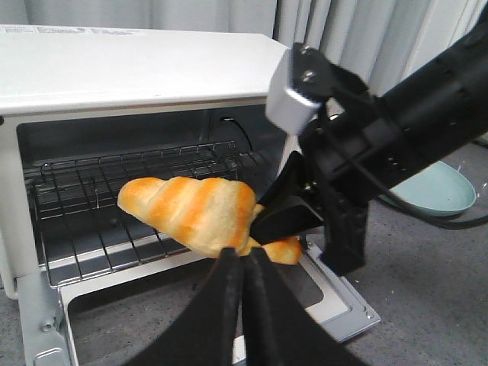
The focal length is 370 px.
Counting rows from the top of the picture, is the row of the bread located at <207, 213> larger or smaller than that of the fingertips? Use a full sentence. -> The row number is smaller for the bread located at <207, 213>.
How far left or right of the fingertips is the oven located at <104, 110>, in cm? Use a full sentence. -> Compared with the fingertips, the oven located at <104, 110> sits off to the side by 10 cm left.
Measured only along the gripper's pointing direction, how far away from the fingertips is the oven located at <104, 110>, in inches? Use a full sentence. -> The approach-axis offset between the TCP and the oven located at <104, 110> is 7 in.
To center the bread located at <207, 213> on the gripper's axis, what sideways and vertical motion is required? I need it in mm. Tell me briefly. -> The gripper should go 25 mm left and 58 mm down.
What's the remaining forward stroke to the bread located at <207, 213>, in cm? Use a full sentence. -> The fingertips would draw even with the bread located at <207, 213> after a forward move of 15 cm.
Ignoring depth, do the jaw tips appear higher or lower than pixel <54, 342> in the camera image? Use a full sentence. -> In the camera image, the jaw tips appear higher than pixel <54, 342>.
